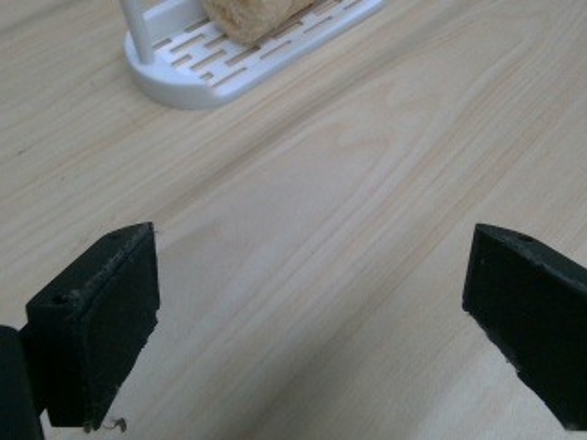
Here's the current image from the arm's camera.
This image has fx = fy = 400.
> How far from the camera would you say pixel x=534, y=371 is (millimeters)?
78 mm, roughly.
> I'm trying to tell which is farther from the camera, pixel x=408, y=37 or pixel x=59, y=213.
It would be pixel x=408, y=37.
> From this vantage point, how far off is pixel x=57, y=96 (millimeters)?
It's 191 mm away.
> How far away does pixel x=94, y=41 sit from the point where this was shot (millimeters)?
It's 212 mm away.
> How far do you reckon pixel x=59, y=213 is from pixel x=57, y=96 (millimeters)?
I'd say 70 mm.
